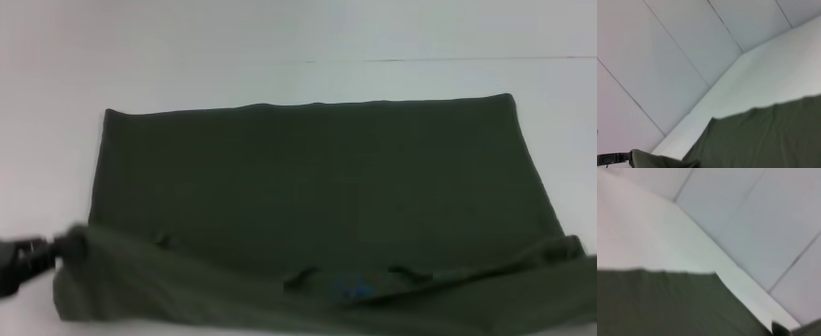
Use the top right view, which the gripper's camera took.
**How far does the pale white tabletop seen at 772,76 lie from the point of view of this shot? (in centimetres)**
Close to 76.8 cm.

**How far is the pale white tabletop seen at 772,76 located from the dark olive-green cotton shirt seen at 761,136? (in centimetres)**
Estimated: 32.2 cm.

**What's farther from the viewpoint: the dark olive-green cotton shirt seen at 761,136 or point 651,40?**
Point 651,40 is farther.

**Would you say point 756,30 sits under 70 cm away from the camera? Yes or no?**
No.

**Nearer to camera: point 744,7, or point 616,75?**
Looks like point 616,75.

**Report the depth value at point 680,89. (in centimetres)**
113.2 cm or so.

